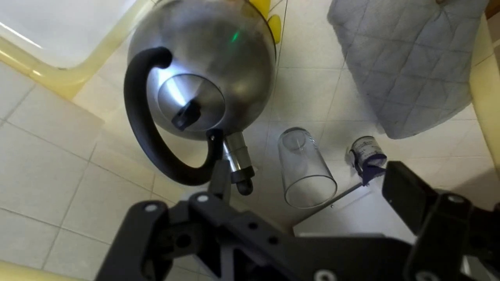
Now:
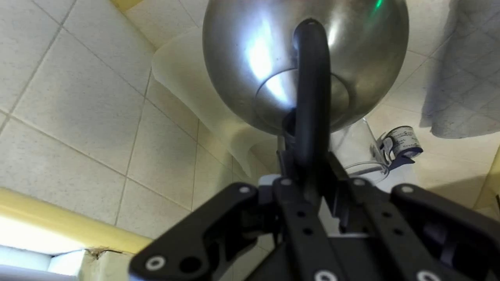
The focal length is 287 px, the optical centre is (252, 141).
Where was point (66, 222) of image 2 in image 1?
out of view
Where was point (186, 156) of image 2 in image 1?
hidden
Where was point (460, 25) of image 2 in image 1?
[343, 35]
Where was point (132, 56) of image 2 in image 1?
[77, 131]
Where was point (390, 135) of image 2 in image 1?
[352, 148]
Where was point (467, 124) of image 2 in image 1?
[411, 119]
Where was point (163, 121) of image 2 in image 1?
[110, 178]
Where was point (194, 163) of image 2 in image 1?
hidden
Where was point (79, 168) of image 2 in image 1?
[9, 225]
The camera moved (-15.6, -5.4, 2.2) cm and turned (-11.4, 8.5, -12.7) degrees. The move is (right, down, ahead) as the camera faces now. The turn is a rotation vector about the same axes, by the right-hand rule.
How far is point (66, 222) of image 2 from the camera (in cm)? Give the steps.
Same point in image 1: out of view, so can't triangulate
Estimated depth: about 22.0 cm
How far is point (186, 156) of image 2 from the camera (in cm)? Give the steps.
Same point in image 1: hidden, so can't triangulate
Estimated depth: about 39.3 cm
